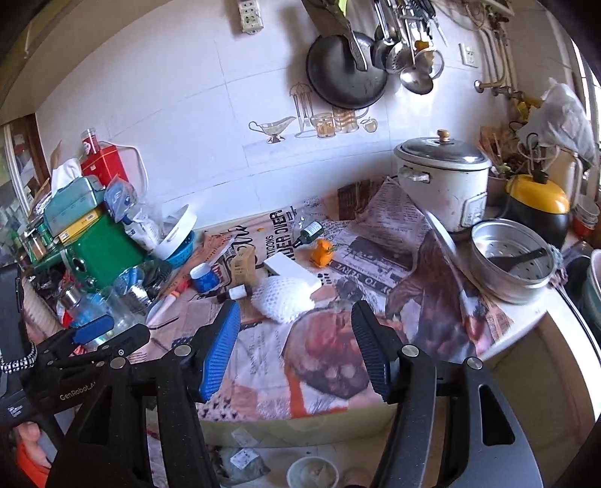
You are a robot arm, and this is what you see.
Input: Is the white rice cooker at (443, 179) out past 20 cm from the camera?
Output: Yep
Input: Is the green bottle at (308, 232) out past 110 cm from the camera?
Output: Nope
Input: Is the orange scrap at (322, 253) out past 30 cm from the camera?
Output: Yep
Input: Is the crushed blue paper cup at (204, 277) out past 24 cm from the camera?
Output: Yep
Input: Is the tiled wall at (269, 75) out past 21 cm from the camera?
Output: Yep
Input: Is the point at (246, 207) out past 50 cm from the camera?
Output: Yep
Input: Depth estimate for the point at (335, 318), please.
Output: 37.6 cm
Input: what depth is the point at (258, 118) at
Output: 53.8 cm
